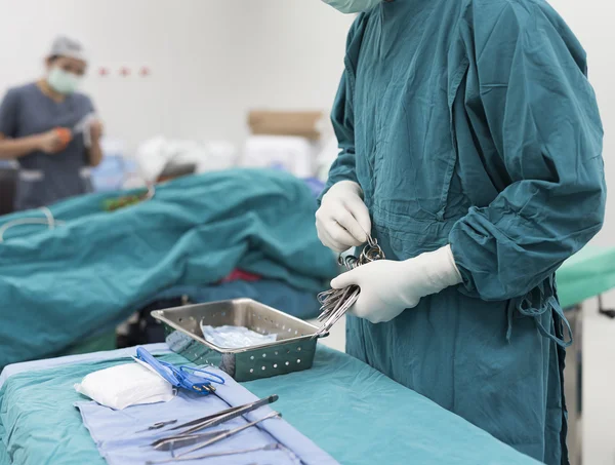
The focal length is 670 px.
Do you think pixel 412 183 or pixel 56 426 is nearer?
pixel 56 426

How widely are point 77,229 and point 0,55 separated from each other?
2920mm

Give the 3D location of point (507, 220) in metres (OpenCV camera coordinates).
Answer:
(0.31, -0.02, 1.04)

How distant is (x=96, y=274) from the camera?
8.86ft

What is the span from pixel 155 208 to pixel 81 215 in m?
0.43

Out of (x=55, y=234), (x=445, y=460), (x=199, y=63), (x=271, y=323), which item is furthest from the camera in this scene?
(x=199, y=63)

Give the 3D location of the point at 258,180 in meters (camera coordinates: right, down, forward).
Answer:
(-0.23, -0.25, 3.17)

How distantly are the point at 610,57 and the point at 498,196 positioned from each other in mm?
1721

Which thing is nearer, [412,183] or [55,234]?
[412,183]

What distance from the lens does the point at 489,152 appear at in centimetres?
112

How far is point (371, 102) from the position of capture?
1312 mm

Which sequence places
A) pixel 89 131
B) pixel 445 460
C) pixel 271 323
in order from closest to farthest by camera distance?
pixel 445 460, pixel 271 323, pixel 89 131

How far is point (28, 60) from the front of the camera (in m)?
5.10

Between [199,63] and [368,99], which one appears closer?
[368,99]

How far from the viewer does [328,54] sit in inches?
194

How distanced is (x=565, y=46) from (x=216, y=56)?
5.15 m

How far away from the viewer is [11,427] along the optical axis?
41.7 inches

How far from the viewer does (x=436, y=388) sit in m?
1.17

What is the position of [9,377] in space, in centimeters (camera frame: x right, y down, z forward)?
(-54, 26, 121)

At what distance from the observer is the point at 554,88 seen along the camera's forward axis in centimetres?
100

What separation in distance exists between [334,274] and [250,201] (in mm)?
562

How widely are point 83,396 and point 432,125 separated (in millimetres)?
732

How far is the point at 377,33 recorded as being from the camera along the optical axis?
1328 mm
